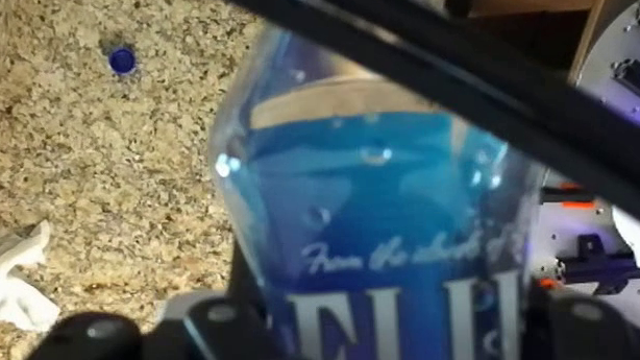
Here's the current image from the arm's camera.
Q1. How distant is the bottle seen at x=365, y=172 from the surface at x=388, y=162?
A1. 0.4 cm

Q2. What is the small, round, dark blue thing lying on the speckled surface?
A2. It looks like a bottle cap.

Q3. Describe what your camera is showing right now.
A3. A clear plastic bottle partly filled with blue liquid is close to the camera, above a speckled granite-like countertop with a small blue round object and something white and crumpled on it.

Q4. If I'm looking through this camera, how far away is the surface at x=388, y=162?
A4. 13.2 cm

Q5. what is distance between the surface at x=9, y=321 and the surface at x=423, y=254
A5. 87.0 cm

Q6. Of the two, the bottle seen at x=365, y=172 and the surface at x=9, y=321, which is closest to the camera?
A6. The bottle seen at x=365, y=172

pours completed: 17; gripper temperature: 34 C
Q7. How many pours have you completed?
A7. 17 pours

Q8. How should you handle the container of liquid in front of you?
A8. Keep it upright and grip it gently but firmly, so the liquid doesn't spill and the thin plastic isn't crushed.

